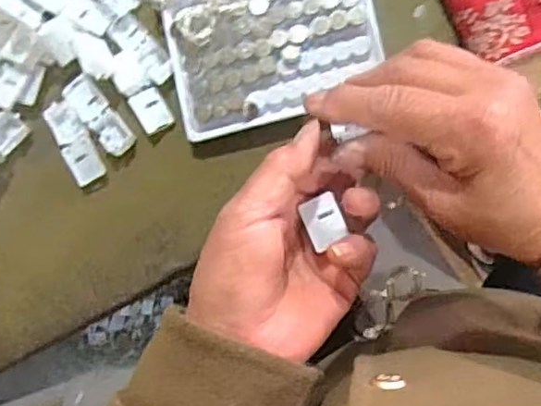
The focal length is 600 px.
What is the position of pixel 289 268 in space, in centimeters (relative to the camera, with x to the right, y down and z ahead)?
(1.1, 3.4, 30.5)

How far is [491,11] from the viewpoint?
1.112 feet

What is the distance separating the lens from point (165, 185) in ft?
1.298

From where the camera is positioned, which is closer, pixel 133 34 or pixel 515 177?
pixel 515 177

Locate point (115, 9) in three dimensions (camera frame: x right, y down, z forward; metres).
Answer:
(-0.098, -0.124, 0.405)

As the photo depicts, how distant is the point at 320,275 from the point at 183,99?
150mm

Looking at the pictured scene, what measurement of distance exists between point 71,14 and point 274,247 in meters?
0.227

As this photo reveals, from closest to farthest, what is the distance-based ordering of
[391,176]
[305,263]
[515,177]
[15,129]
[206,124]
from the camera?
[515,177] < [391,176] < [305,263] < [206,124] < [15,129]

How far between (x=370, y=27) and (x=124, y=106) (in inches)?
6.42

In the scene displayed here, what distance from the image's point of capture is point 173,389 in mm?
268

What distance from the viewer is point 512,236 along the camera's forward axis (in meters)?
0.261

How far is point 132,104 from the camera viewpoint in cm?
39.5

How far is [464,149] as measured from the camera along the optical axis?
0.245 metres

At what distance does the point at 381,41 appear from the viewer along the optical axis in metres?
0.361

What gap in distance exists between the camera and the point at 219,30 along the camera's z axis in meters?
0.384

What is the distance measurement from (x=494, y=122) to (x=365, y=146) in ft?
0.204

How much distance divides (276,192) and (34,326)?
22.5cm

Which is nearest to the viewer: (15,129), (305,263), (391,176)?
(391,176)

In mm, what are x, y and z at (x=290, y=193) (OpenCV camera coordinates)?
(10, -4, 282)

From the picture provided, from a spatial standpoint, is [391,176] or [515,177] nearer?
[515,177]

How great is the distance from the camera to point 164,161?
39.8 centimetres

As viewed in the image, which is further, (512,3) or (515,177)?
(512,3)

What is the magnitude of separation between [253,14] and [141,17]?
79mm
